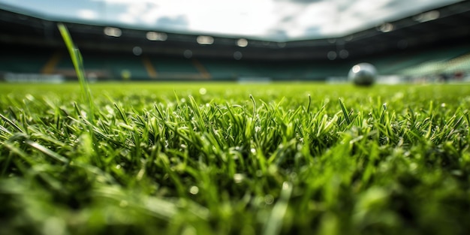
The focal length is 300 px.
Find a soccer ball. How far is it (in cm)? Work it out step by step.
Pixel: (363, 74)
Opposite edges: (347, 75), (376, 73)
Size in pixels = sqrt((376 - 347)^2 + (75 - 73)^2) = 29 px
Real size: about 22.0 cm
Distance = focal length * real size / size in pixels = 300 * 22.0 / 29 = 227.6 cm
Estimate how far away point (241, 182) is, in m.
0.37
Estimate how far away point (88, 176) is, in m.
0.36
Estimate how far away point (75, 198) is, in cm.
35.1
